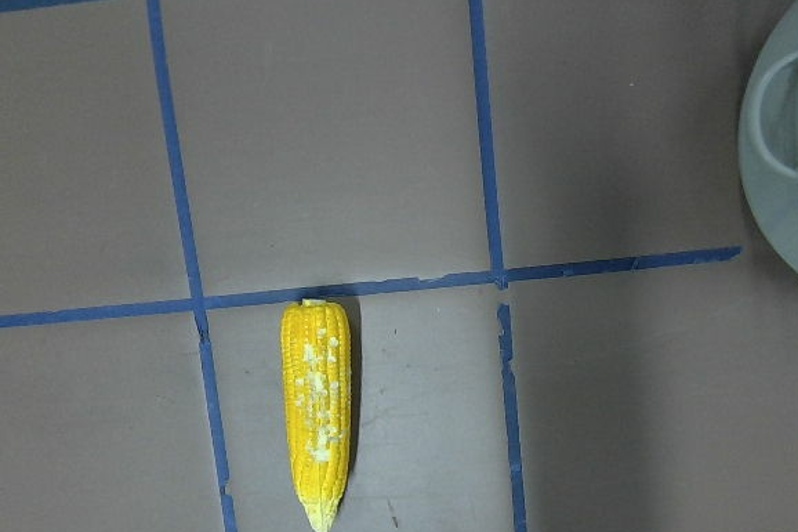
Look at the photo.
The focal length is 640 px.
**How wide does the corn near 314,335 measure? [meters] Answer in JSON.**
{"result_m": 0.046}

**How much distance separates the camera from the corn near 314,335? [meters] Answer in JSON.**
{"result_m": 0.458}

